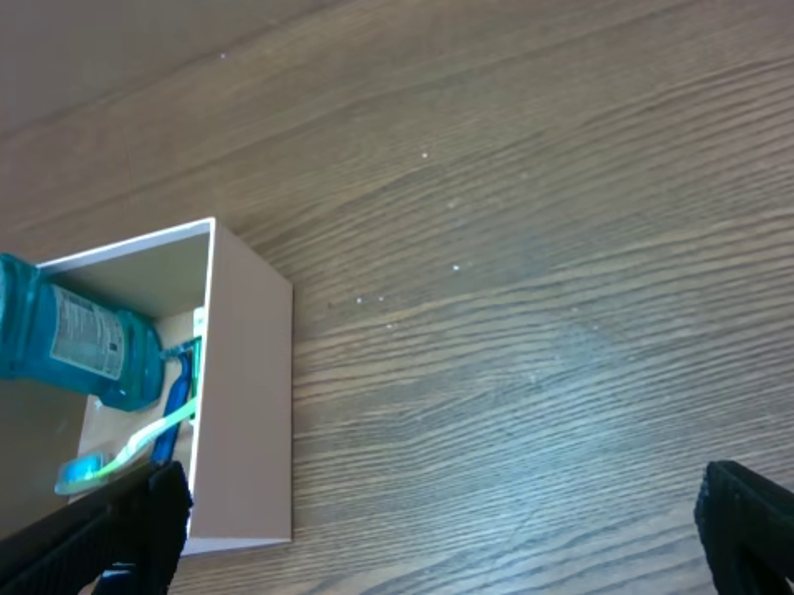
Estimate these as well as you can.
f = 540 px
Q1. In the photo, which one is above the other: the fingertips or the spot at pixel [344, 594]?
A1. In the photo, the fingertips are above the spot at pixel [344, 594].

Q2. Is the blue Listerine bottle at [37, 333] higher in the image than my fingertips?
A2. Yes.

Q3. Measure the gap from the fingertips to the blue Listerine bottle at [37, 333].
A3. The gap is 33.3 centimeters.

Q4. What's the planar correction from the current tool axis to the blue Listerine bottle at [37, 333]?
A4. It's 24.4 centimeters left and 8.4 centimeters down.

